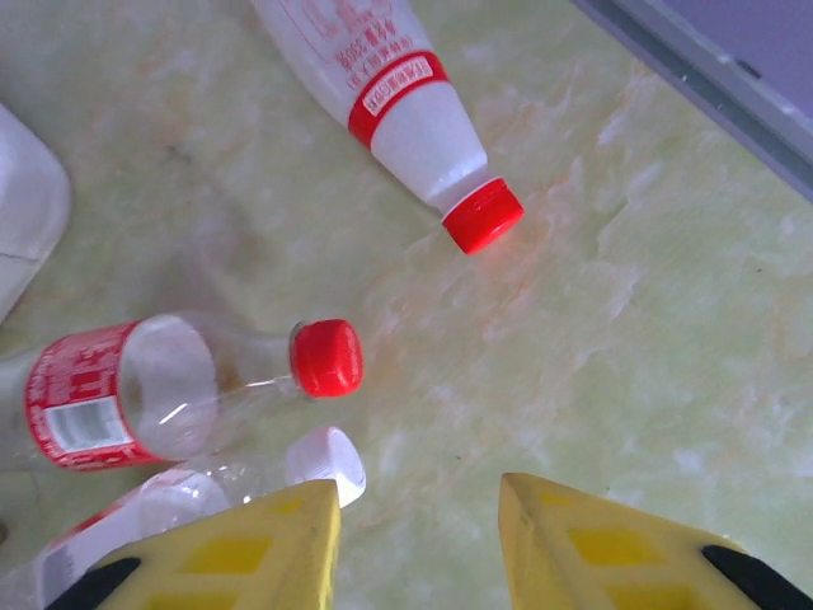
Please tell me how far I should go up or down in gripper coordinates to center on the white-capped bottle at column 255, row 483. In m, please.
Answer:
0.100m down.
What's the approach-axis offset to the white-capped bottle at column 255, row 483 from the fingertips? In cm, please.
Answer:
10.5cm.
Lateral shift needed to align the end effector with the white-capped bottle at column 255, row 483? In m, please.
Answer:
0.074m to the left.
